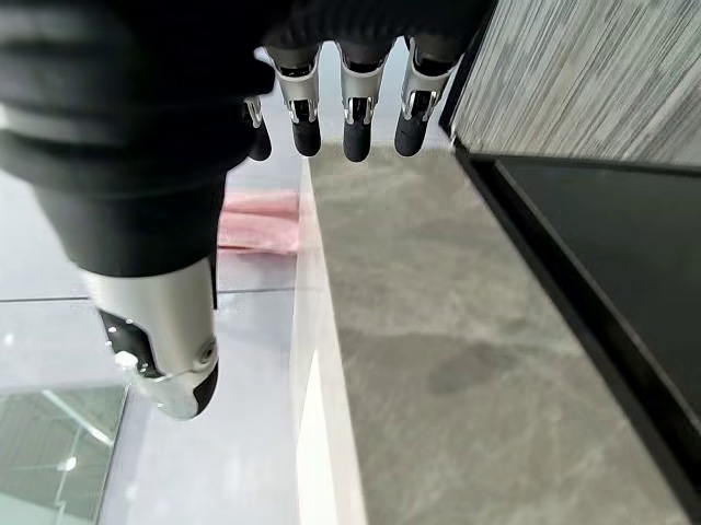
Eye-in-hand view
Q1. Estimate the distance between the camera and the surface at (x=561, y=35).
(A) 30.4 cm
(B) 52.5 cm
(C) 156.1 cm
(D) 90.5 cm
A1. D

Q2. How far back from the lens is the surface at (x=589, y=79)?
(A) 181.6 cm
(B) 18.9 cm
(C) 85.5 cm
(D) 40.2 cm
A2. C

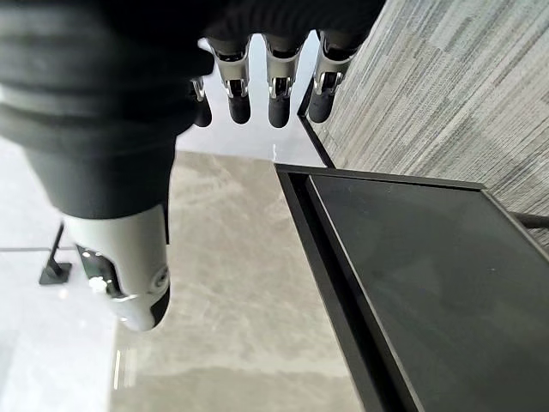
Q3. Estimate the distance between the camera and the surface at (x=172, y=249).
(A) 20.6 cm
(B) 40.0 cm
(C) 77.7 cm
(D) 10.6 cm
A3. A

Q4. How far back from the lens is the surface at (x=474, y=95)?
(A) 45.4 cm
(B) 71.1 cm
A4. B

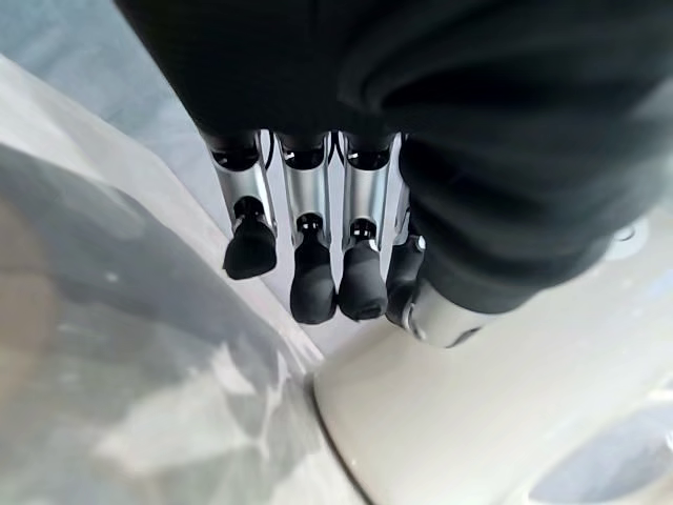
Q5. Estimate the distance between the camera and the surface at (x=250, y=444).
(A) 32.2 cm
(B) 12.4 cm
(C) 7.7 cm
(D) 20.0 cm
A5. C

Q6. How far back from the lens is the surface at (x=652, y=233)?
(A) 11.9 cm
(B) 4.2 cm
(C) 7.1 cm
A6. A

